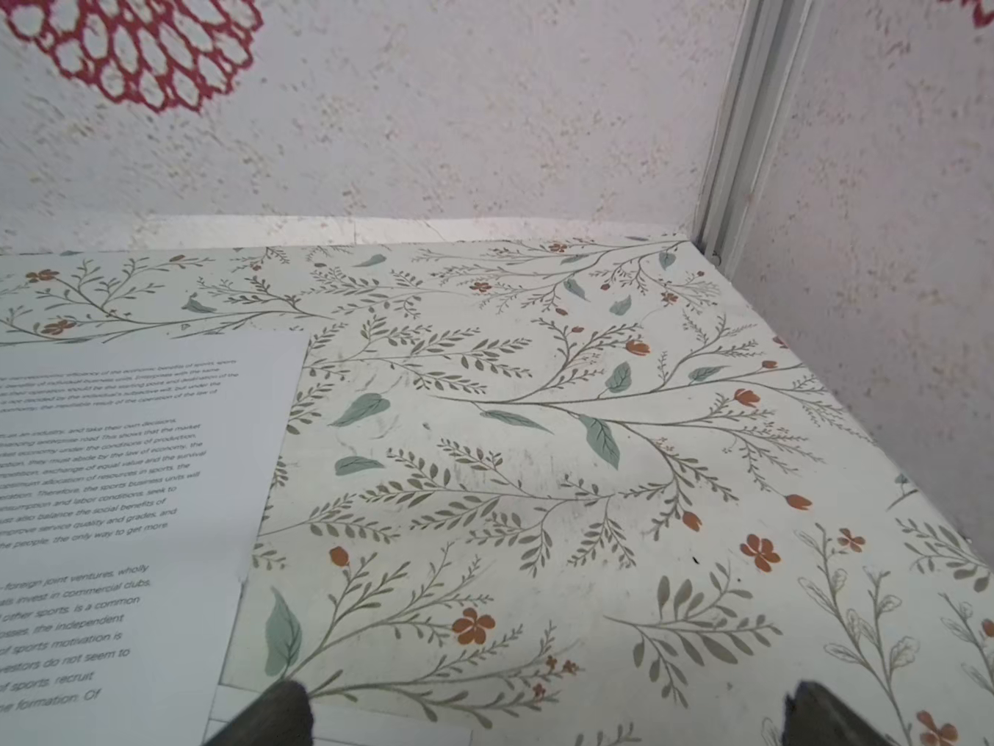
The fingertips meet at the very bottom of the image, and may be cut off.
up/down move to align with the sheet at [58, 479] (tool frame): down: 3 centimeters
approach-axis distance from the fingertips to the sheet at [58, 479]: 13 centimeters
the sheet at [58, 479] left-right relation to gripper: left
